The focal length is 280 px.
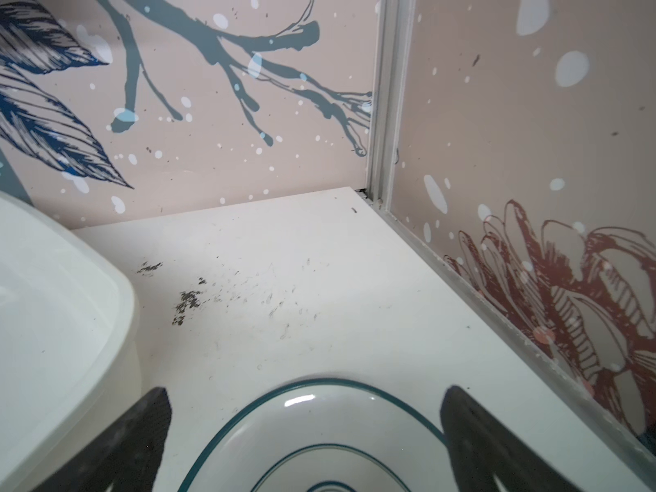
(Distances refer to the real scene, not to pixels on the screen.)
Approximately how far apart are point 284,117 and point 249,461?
0.43 meters

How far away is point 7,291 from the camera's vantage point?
11.15 inches

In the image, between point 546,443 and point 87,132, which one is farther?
point 87,132

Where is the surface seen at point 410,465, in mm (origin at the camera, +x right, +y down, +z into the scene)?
(52, 131, 183)

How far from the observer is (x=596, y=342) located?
0.843ft

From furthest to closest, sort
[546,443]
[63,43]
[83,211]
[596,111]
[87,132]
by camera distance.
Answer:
1. [83,211]
2. [87,132]
3. [63,43]
4. [596,111]
5. [546,443]

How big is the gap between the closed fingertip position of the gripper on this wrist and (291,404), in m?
0.13

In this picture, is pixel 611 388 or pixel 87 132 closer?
pixel 611 388

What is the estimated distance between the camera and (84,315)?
0.25 metres

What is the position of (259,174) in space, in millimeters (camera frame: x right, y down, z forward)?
(-123, -118, 482)

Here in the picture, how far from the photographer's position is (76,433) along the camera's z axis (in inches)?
5.02

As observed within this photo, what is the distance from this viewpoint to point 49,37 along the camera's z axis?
315 mm

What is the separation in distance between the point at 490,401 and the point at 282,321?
0.18 metres

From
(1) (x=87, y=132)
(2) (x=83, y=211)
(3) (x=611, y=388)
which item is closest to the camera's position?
(3) (x=611, y=388)

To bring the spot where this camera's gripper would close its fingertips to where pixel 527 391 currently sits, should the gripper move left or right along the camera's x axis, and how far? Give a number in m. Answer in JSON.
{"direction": "right", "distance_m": 0.160}

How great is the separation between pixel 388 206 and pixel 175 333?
415 mm

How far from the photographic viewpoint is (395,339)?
0.26m

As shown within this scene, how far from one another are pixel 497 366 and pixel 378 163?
36.6 cm

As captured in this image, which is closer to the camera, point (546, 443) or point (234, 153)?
point (546, 443)

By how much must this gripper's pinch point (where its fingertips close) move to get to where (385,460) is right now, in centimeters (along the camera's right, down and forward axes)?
(4.5, 8.1, 9.0)

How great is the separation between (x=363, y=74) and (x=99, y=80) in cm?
38.7

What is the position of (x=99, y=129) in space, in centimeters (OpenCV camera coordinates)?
(-33.5, -16.0, 37.5)

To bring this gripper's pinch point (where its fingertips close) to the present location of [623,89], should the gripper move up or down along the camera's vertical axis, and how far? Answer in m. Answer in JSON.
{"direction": "up", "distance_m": 0.149}

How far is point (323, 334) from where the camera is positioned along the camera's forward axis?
261mm

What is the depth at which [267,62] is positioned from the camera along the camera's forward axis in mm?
406

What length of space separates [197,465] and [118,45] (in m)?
0.46

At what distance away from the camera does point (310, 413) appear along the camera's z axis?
0.667ft
